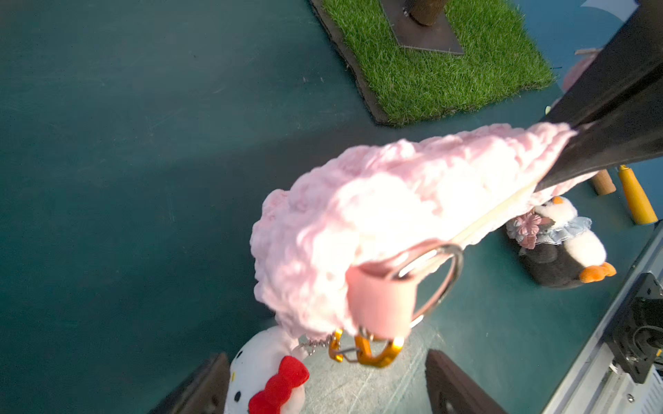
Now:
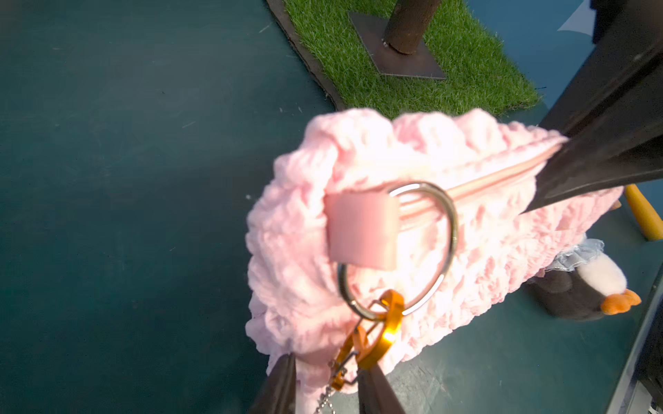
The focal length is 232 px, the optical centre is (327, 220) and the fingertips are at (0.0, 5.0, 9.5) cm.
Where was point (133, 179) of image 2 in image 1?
[174, 140]
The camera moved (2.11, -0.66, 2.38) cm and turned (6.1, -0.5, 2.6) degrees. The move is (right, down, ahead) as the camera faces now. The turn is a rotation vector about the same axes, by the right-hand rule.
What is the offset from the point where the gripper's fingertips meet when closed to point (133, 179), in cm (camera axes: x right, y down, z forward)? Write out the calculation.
Match in image 1: (174, 140)
Lens distortion: small
With the camera's turn undone = (174, 140) rotated by (-6.1, 0.5, -2.6) degrees = (178, 174)
Parallax in x = 178 - 133 = 45 px
Pixels from centre = 178 - 327 = -149 px
Depth = (focal length * move right - pixels from centre * move ahead) / parallax = (232 * 2.11 - (-149) * 2.38) / 45 = (489.52 - (-354.62)) / 45 = 844.14 / 45 = 18.8 cm
Right of the camera = (x - centre x) * depth / focal length = (133 - 327) * 18.8 / 232 = -15.7 cm
Down from the camera = (y - centre y) * depth / focal length = (179 - 220) * 18.8 / 232 = -3.3 cm
From the fingertips = (right, down, depth) - fingertips = (-15.7, -3.3, 18.8) - (0.0, 5.0, 9.5) = (-15.7, -8.3, 9.3) cm
Between the fingers? no
